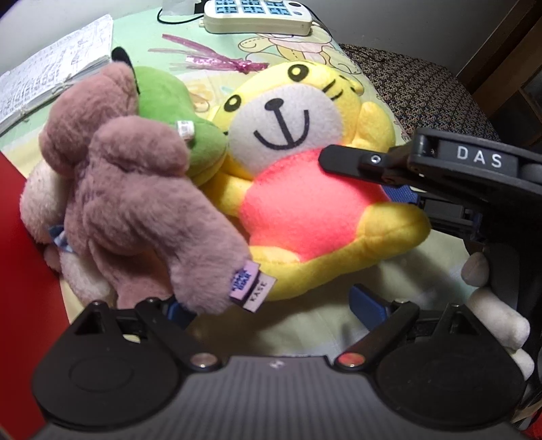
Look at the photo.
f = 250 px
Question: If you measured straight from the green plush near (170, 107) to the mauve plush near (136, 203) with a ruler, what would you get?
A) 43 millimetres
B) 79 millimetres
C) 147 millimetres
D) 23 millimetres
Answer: B

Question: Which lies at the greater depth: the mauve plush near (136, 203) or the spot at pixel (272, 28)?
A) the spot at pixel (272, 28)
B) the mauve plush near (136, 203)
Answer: A

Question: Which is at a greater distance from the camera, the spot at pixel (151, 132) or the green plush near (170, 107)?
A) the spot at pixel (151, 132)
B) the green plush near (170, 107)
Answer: B

